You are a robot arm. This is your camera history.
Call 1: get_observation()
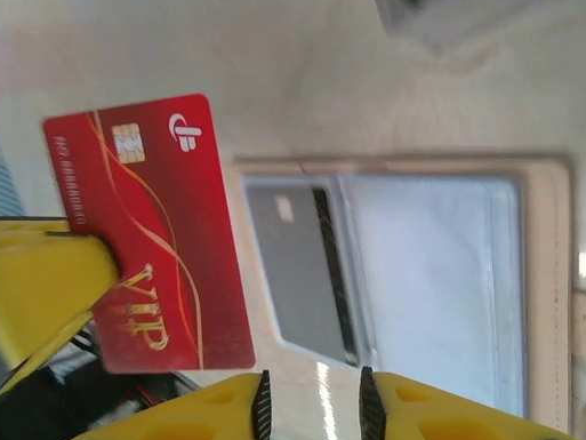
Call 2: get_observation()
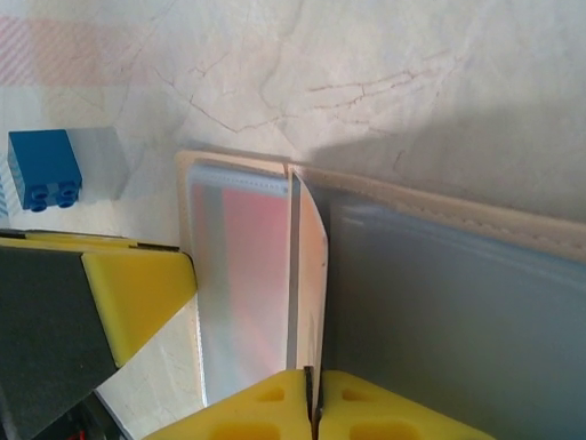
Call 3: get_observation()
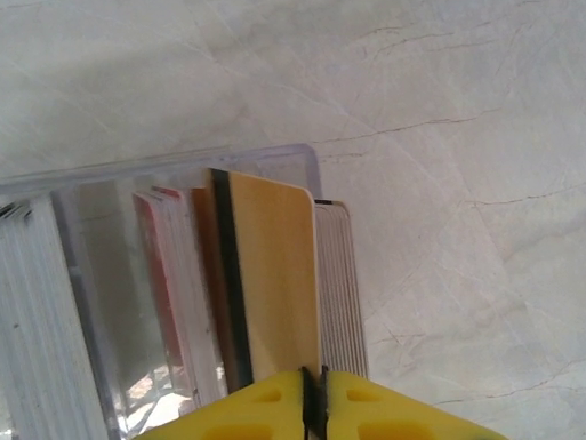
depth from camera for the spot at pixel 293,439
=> 0.06m
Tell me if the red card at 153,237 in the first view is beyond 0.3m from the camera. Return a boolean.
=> false
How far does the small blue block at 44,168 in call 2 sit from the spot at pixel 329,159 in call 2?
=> 0.23m
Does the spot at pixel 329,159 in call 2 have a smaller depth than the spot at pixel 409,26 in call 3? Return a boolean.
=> true
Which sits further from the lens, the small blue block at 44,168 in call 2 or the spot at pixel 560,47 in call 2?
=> the small blue block at 44,168 in call 2
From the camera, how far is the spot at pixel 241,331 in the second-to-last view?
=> 0.15m
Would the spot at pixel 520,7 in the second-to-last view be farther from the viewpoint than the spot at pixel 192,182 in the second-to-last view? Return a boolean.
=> false
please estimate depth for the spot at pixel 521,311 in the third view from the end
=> 0.15m
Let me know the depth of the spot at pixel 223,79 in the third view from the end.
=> 0.22m
